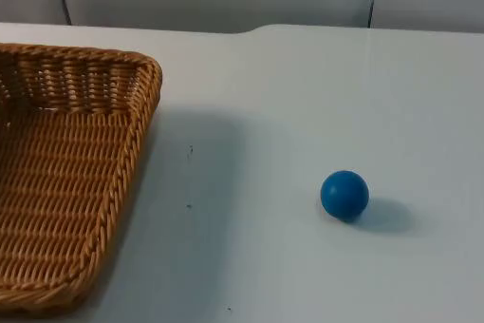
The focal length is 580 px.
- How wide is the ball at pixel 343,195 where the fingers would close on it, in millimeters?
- 43 millimeters, roughly.
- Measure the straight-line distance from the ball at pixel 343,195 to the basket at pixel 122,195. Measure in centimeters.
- Around 17.7 centimeters.
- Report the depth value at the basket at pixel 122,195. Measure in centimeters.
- It's 44.4 centimeters away.
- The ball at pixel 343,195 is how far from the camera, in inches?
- It's roughly 19.0 inches from the lens.
